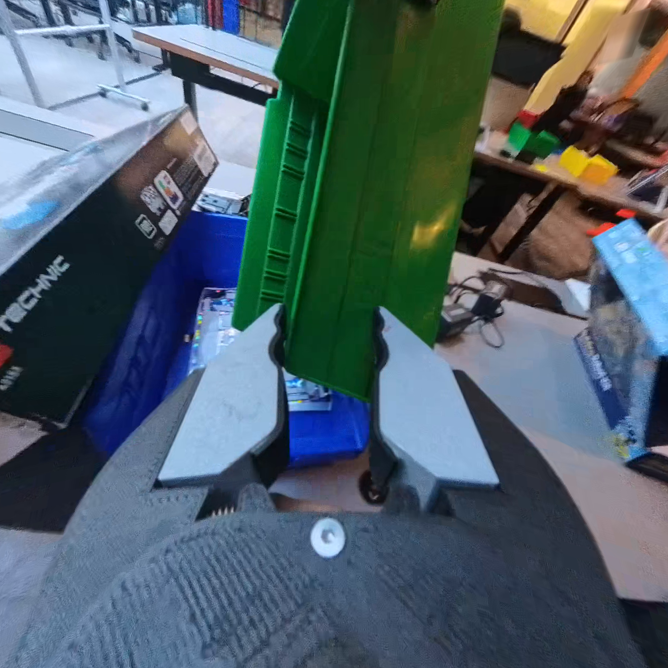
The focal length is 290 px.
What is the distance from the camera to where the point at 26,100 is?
6.972 ft

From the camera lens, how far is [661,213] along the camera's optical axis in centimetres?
180.3

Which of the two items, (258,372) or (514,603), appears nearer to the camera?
(514,603)

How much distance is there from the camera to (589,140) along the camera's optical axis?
4.32 meters

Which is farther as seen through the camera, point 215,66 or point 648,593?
point 215,66

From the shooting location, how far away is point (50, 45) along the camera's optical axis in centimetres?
294.8

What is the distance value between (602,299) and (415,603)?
69.5 centimetres

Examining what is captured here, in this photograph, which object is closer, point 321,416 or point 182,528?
point 182,528

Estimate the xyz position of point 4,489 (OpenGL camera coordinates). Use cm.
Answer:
(-20.9, -9.8, -17.9)

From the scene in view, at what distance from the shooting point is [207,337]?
1.174ft

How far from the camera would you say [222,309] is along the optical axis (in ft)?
1.29

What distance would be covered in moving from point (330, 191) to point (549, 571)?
14.2cm

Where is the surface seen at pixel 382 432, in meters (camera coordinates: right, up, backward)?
(0.012, -0.025, -0.073)

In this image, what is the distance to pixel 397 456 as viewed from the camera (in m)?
0.07

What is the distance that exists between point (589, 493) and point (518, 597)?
1.927 feet

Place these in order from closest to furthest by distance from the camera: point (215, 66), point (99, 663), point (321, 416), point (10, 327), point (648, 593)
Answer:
point (99, 663) → point (10, 327) → point (321, 416) → point (648, 593) → point (215, 66)

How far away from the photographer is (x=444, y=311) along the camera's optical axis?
0.56 meters

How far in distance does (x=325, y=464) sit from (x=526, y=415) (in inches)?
16.38

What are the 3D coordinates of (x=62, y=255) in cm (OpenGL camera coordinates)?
(-17.2, 5.0, -18.0)

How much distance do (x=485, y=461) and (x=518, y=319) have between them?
77.7 centimetres

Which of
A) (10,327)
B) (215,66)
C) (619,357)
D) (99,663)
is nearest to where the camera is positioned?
(99,663)

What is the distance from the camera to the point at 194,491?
60 millimetres

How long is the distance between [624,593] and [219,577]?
0.58m
